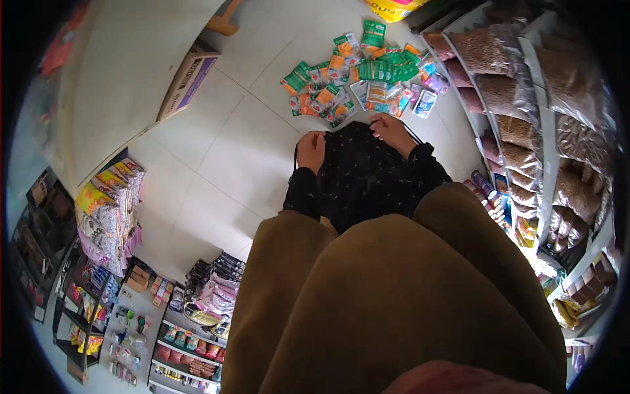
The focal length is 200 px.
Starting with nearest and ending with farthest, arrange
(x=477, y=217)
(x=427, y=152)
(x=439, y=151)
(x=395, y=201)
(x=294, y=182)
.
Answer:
(x=477, y=217) < (x=427, y=152) < (x=294, y=182) < (x=395, y=201) < (x=439, y=151)

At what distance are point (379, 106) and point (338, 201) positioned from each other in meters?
0.47

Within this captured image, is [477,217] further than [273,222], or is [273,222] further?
[273,222]

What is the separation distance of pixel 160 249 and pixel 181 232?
2.172 feet

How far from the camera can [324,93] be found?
76.6cm

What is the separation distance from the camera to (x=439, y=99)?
747 millimetres

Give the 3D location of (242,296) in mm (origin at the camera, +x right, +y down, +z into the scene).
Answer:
(-105, 129, 247)

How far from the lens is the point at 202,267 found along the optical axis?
1509 millimetres

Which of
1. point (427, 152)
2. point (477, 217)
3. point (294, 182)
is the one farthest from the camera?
point (294, 182)

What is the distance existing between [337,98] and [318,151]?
1.548 ft

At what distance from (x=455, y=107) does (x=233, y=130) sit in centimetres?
109.4

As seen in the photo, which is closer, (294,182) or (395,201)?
(294,182)

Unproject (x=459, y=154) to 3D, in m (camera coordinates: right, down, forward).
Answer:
(0.802, -0.276, 0.918)

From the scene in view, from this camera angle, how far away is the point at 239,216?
1.18 m

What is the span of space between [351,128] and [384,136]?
498 millimetres

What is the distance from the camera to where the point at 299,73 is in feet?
2.36

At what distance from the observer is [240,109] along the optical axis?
0.82 meters

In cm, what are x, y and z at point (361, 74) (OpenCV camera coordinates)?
(18.1, -53.7, 71.0)

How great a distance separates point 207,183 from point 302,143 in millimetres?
871

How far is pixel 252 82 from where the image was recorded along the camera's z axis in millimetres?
738

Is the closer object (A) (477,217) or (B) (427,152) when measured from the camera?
(A) (477,217)

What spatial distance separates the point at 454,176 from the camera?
1.03 meters

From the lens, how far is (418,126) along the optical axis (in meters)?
0.87
